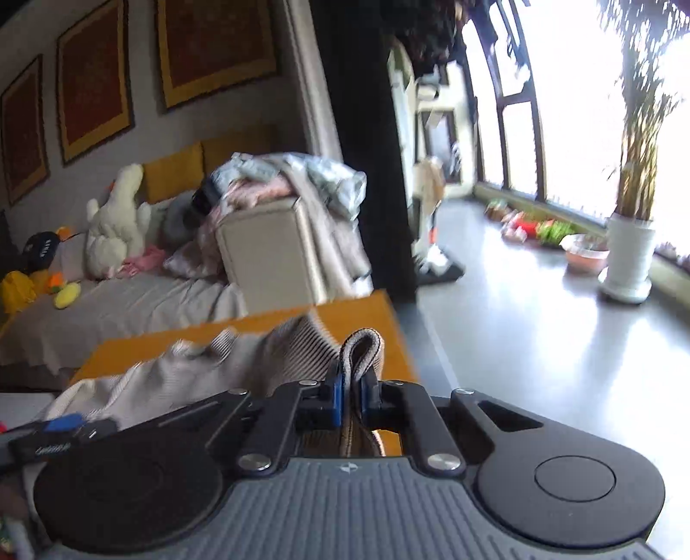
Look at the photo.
Seen from the camera, the spot at pixel (616, 231) lies at a depth of 44 in.
In this image, the depth of the table at (345, 314) is roughly 19 in.
As the crow flies, the table at (345, 314) to the spot at pixel (609, 357) is 44 in.
The distance from the camera to the spot at pixel (269, 52) is 50 in.
